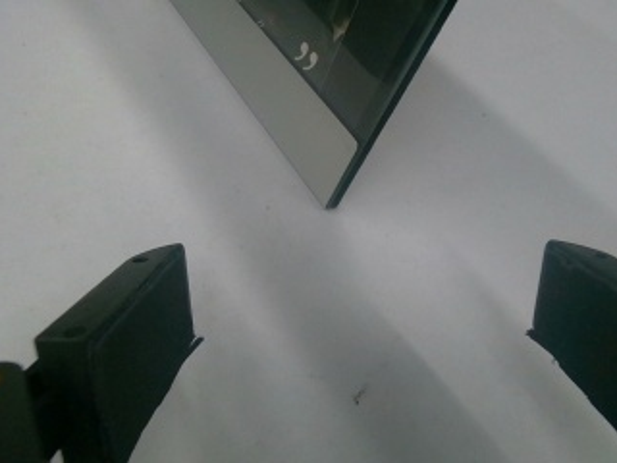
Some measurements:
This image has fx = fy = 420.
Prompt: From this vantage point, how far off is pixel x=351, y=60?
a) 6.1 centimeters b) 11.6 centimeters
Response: b

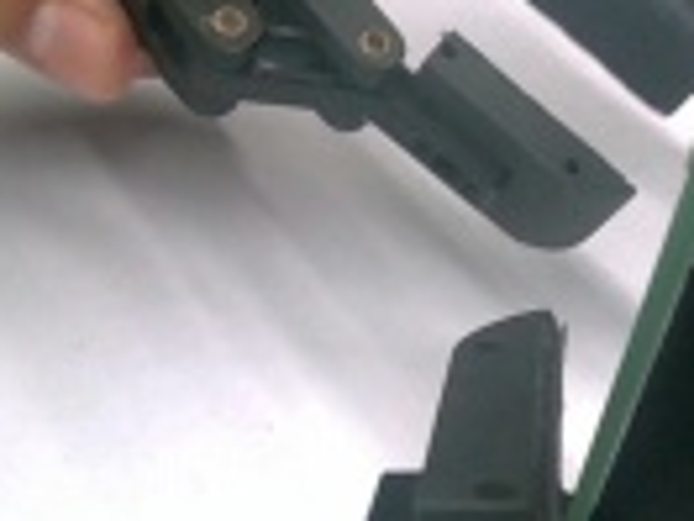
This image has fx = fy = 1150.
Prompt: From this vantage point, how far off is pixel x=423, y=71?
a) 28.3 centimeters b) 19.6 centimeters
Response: b

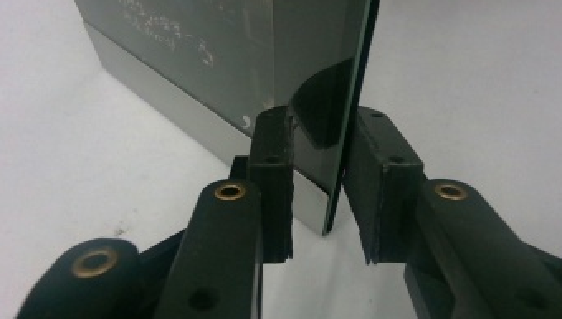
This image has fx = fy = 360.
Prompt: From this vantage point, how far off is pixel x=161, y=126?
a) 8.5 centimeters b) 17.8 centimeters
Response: b

